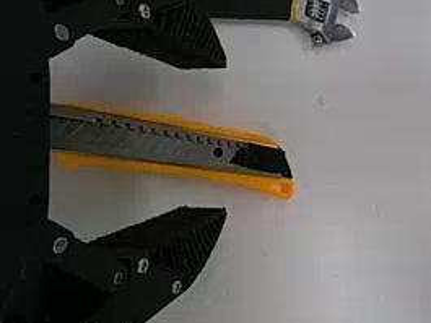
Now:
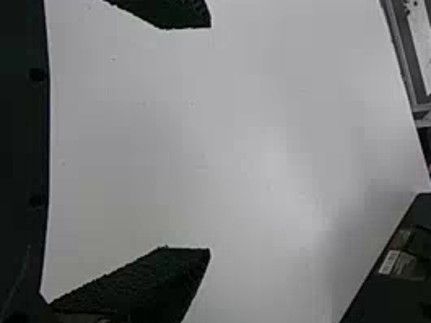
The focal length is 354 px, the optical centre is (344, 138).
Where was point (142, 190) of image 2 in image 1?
out of view
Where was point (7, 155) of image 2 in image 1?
on the gripper
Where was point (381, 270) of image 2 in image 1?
out of view
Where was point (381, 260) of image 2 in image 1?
out of view
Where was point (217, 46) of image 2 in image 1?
[349, 302]
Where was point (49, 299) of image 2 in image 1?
out of view
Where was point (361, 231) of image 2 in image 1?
out of view
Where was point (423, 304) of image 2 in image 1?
out of view
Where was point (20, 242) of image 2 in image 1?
on the gripper
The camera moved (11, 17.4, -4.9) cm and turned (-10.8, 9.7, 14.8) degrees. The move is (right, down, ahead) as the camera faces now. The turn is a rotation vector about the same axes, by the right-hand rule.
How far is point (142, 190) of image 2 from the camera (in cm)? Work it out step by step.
Same point in image 1: out of view, so can't triangulate
Depth ≈ 28.8 cm
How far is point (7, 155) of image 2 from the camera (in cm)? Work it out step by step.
Same point in image 1: it moves with the camera, so can't triangulate
Depth ≈ 8.1 cm
